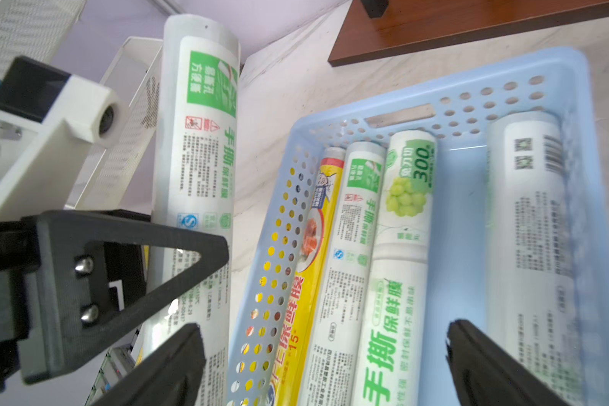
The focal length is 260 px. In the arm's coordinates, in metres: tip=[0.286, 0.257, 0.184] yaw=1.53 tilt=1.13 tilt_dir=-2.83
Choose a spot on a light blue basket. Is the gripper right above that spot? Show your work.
Light blue basket: pixel (474, 97)
Where the gripper would land: (446, 349)
Offset right in the picture ≈ 0.076 m
Offset up in the picture ≈ 0.163 m
Picture right, in the arm's axes = (cos(yaw), sin(yaw)) = (cos(1.53), sin(1.53)) = (0.041, 0.999)
Picture up, in the arm's axes = (-sin(yaw), cos(yaw)) = (-0.999, 0.041)
Move = offset right × picture right + offset up × picture up = 0.076 × (0.041, 0.999) + 0.163 × (-0.999, 0.041) = (-0.160, 0.083) m
Target = tip + move = (0.286, 0.257) + (-0.160, 0.083) = (0.126, 0.340) m
Distance to move = √((-0.160)² + 0.083²) = 0.180 m
Lined up (within 0.02 m)? 0.180 ≥ 0.02, so no
